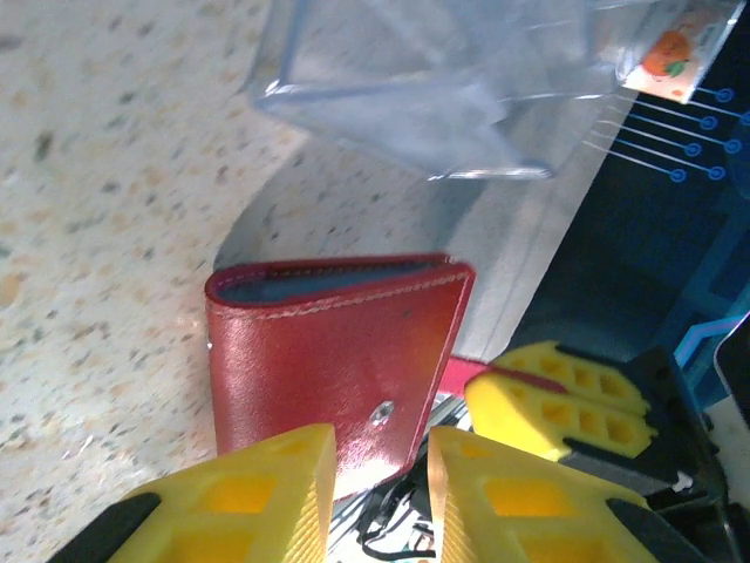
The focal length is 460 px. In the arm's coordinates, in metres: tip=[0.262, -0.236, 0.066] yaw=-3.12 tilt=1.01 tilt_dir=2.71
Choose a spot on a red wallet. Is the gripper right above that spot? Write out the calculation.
Red wallet: at (336, 340)
Spot straight below the gripper: (246, 352)
Gap right in the image: about 0.019 m
Gap up in the image: about -0.007 m (measured parallel to the ground, though from here the point appears above the landing spot)
Image right, in the arm's axes = (cos(yaw), sin(yaw)) = (cos(-3.12), sin(-3.12)) = (-1.000, -0.022)
Image up, in the arm's axes = (-sin(yaw), cos(yaw)) = (0.022, -1.000)
Move = gap right * image right + gap up * image up = 0.019 * (-1.000, -0.022) + (-0.007) * (0.022, -1.000) = (-0.019, 0.007) m
New position = tip + move = (0.262, -0.236) + (-0.019, 0.007) = (0.243, -0.229) m
Length of the move = sqrt((-0.019)^2 + 0.007^2) = 0.02025 m
Lined up (within 0.02 m)? 0.02025 >= 0.02, so no
